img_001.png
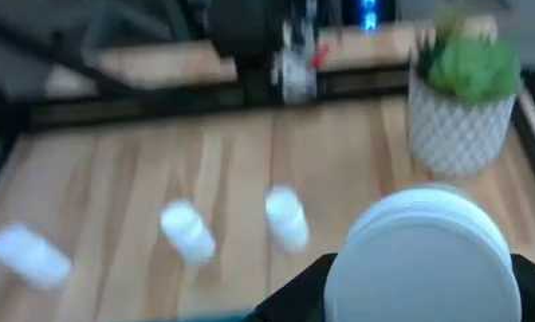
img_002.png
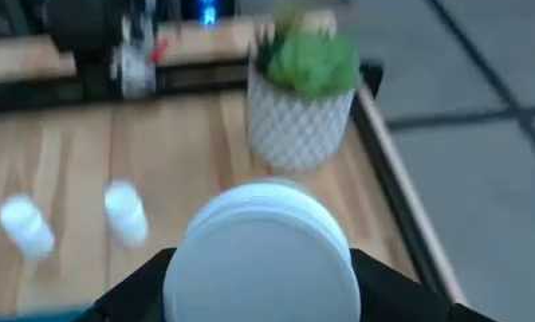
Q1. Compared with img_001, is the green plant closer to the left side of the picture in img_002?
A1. yes

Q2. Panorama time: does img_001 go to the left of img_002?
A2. yes

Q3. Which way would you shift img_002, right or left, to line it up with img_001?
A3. right

